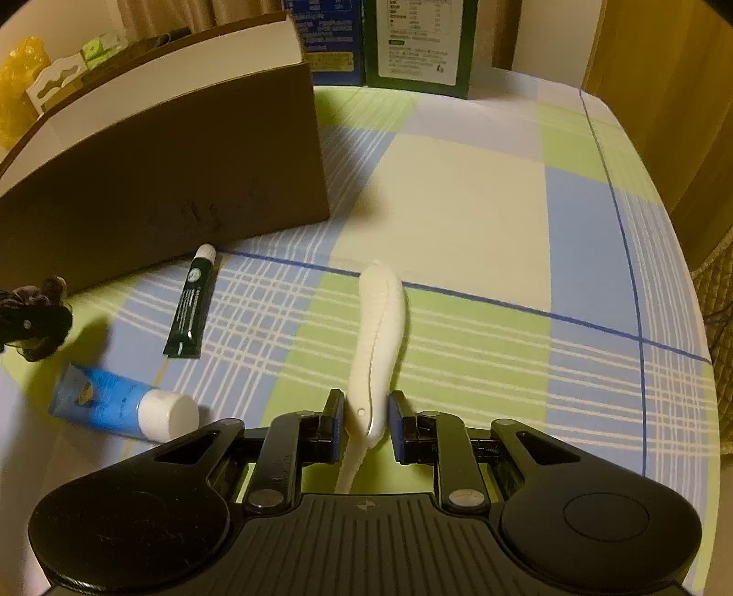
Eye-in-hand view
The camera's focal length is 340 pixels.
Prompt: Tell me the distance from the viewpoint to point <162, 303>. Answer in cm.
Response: 21.2 cm

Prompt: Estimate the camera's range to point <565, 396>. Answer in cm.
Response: 16.6 cm

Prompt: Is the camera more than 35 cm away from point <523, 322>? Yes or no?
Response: No

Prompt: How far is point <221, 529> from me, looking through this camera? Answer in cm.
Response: 4.6 cm

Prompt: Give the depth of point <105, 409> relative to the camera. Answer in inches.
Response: 5.9 in

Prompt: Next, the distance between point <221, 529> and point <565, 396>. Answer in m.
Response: 0.183 m

